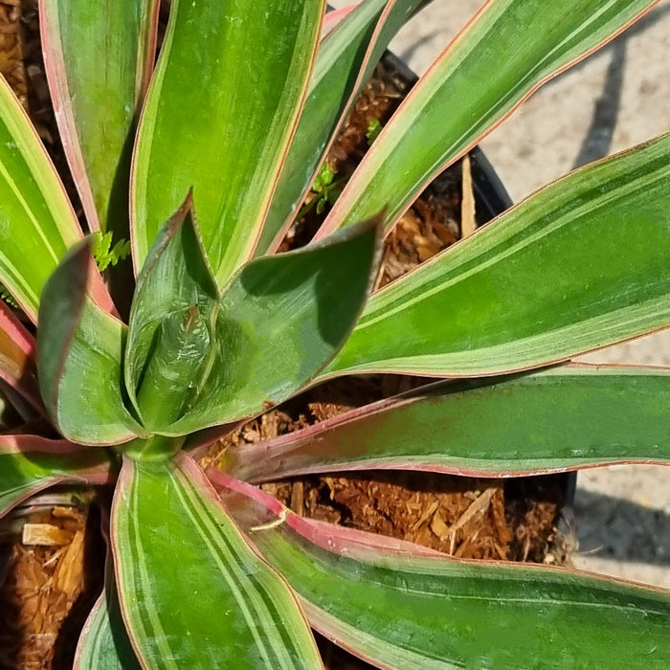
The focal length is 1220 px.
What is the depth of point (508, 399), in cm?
37.5
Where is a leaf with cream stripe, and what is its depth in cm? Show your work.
Position in the image: (197, 578)
Endpoints: (121, 473), (266, 666)
Size in the image = sqrt((266 - 121)^2 + (666 - 473)^2) = 241 px
Physical size ≈ 6.3 cm
Depth = focal length * physical size / size in the image = 1220 * 6.3 / 241 = 31.9 cm
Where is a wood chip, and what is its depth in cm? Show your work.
Position in the image: (71, 568)
Endpoints: (68, 598), (79, 530)
Size in the image = sqrt((79 - 68)^2 + (598 - 530)^2) = 69 px
Physical size ≈ 2.3 cm
Depth = focal length * physical size / size in the image = 1220 * 2.3 / 69 = 40.7 cm
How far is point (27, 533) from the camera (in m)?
0.40
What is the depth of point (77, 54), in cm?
36.4
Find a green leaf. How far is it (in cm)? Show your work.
Position in the image: (172, 323)
Endpoints: (159, 429), (189, 197)
Size in the image = sqrt((189 - 159)^2 + (429 - 197)^2) = 234 px
Physical size ≈ 6.1 cm
Depth = focal length * physical size / size in the image = 1220 * 6.1 / 234 = 31.8 cm
